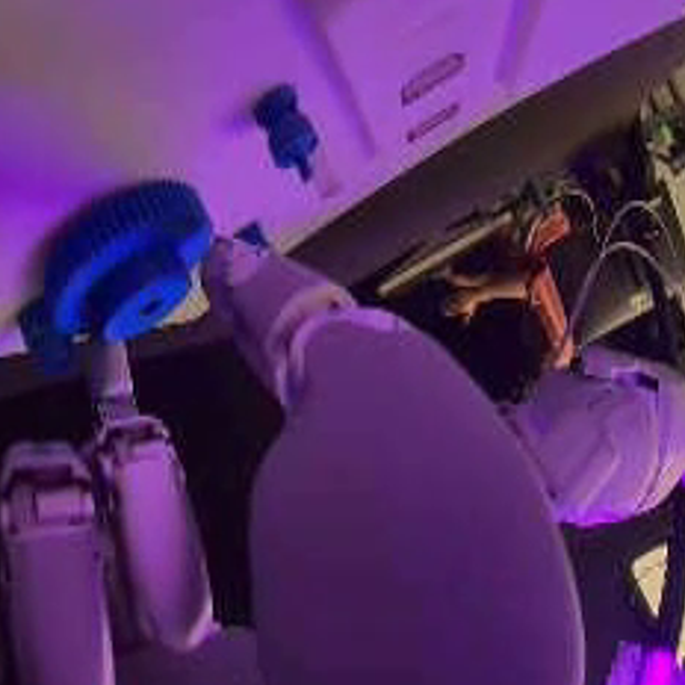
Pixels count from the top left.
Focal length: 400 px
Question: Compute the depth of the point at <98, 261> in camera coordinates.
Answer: Around 10.2 centimeters.

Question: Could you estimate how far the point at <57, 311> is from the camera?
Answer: I'd say 10.5 centimeters.

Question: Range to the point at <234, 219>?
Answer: 17.4 centimeters from the camera.

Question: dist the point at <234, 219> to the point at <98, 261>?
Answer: Just about 8.0 centimeters.

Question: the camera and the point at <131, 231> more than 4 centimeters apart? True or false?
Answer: True.

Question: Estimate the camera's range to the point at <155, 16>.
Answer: Roughly 6.0 centimeters from the viewpoint.

